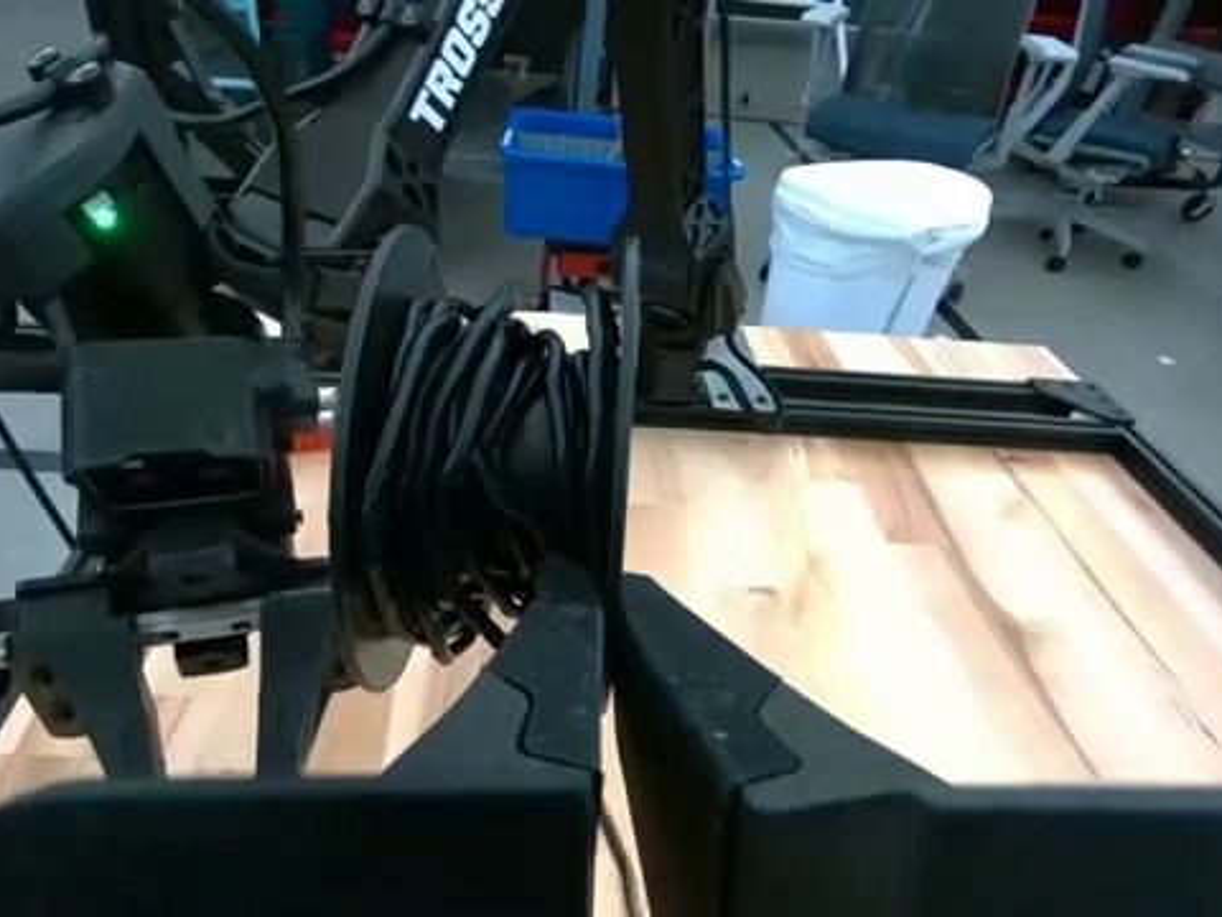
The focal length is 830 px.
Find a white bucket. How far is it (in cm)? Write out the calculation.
Position in the image: (877, 217)
Edges: (773, 237), (961, 252)
Span in the image = √((961 - 773)² + (252 - 237)²) = 189 px
Actual span ≈ 36.8 cm
Distance from the camera = focal length × actual span / span in the image = 830 × 36.8 / 189 = 161.6 cm
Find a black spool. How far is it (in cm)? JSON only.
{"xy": [482, 447], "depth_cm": 11.8}
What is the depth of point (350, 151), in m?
0.328
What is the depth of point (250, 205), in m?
0.310
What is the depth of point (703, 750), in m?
0.065
